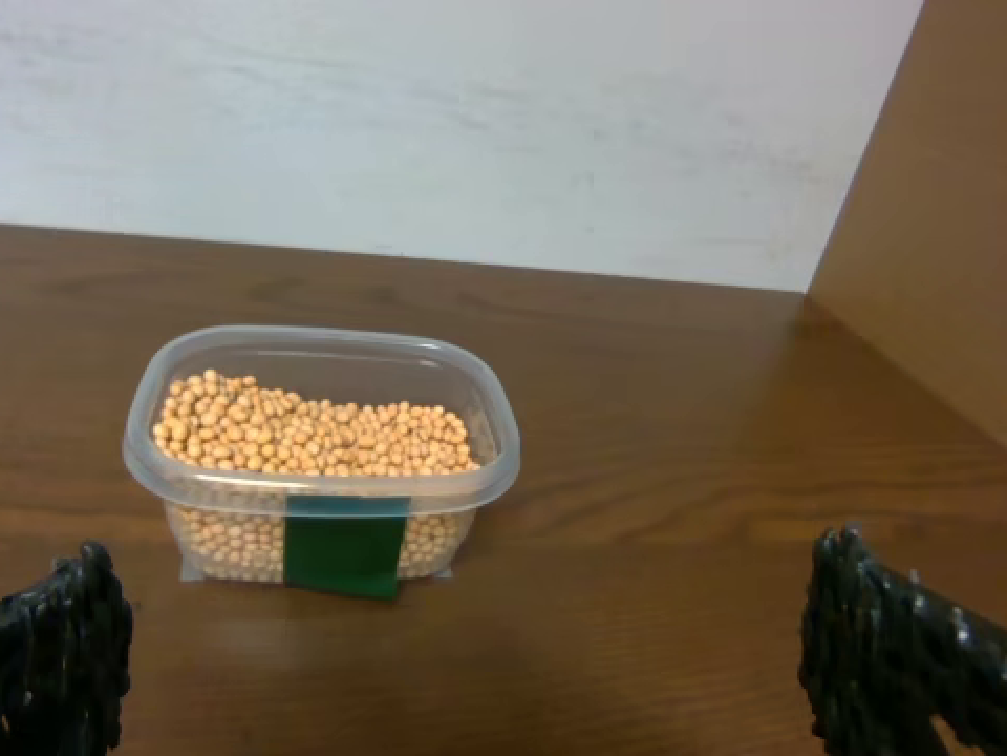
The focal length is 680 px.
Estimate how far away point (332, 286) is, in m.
0.548
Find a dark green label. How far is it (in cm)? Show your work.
Location: (340, 557)
Opposite edges: (287, 542), (400, 548)
Size in the image = sqrt((400 - 287)^2 + (548 - 542)^2) = 113 px
Physical size: about 4.5 cm
Distance from the camera = focal length * physical size / size in the image = 680 * 4.5 / 113 = 27.1 cm
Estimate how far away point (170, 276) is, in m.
0.526
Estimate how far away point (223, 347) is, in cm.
31.9
